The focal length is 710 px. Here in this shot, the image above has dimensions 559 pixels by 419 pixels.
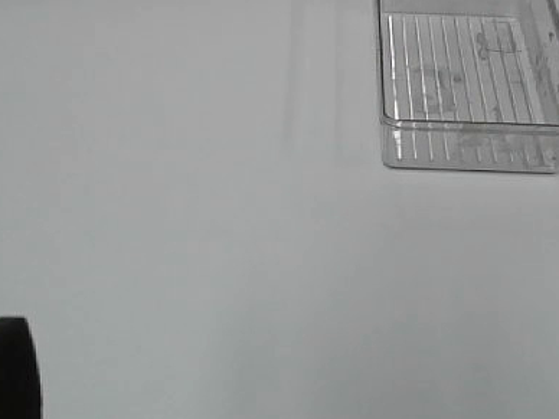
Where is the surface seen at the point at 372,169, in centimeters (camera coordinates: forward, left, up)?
(47.1, -6.2, 2.7)

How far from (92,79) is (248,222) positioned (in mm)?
177

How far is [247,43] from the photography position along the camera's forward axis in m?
0.553

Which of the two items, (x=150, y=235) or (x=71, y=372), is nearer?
(x=71, y=372)

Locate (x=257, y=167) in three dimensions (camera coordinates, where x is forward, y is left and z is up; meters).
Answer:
(0.473, 0.015, 0.028)

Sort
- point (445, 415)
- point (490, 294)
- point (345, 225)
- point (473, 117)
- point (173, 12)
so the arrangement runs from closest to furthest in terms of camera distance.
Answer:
point (445, 415) → point (490, 294) → point (345, 225) → point (473, 117) → point (173, 12)

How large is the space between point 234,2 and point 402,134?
0.715 feet

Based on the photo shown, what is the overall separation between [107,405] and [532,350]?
22.6 cm

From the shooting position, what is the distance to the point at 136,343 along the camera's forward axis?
0.394m

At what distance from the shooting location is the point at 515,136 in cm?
44.3

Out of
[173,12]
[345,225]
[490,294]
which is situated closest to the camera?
[490,294]

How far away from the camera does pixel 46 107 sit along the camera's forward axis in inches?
20.07

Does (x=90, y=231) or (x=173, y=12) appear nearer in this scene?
(x=90, y=231)

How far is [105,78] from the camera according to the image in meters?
0.529

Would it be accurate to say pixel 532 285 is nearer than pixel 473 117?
Yes

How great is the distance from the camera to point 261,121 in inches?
19.69

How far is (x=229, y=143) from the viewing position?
488mm

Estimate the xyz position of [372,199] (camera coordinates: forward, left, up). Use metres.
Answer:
(0.454, -0.060, 0.006)

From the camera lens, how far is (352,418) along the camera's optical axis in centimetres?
36.4

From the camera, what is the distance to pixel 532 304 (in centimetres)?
40.4

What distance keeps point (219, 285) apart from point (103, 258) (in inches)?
2.84

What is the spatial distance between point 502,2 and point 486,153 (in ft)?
0.588

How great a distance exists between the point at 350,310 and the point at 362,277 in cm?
2.3
